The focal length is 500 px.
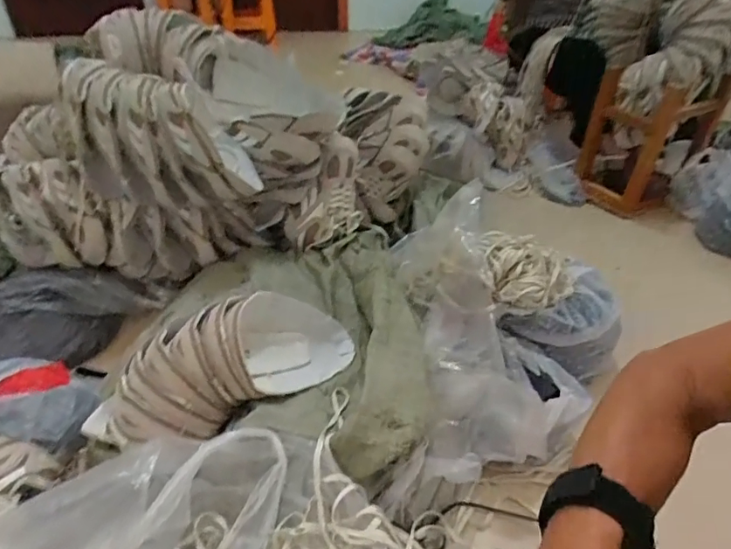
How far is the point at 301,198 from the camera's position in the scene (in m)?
1.042

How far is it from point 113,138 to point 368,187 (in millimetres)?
596

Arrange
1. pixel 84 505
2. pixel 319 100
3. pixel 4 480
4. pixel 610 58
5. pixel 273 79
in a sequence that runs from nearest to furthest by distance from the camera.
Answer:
pixel 84 505 < pixel 4 480 < pixel 273 79 < pixel 319 100 < pixel 610 58

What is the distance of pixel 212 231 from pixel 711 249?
1250 millimetres

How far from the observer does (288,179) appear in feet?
3.294

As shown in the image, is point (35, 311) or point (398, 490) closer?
point (398, 490)

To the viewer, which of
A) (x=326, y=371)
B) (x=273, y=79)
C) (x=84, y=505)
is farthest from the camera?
(x=273, y=79)

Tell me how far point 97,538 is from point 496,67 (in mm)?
1823

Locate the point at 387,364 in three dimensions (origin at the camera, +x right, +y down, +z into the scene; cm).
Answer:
(3.4, 13.9, 76.9)

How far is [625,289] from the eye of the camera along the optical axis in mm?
1425

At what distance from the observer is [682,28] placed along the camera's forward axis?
57.69 inches

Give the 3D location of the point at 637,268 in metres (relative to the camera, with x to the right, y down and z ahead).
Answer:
(0.769, -0.016, 1.418)

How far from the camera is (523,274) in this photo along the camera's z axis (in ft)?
2.852

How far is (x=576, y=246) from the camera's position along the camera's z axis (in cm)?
156.3

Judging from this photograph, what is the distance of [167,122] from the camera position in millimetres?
866

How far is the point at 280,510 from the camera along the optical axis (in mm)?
667

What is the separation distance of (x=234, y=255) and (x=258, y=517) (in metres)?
0.544

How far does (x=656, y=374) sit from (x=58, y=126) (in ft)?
3.309

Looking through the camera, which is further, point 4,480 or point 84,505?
point 4,480

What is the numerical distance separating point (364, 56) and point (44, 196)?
2.125m

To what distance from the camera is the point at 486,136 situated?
156.2cm

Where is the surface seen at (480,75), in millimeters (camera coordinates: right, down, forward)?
(392, -676, 1703)

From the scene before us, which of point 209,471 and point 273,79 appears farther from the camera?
point 273,79
